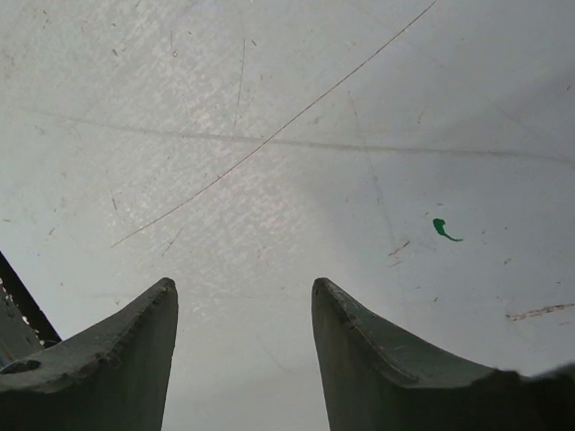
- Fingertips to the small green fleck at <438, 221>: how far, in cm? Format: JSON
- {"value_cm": 8.0}
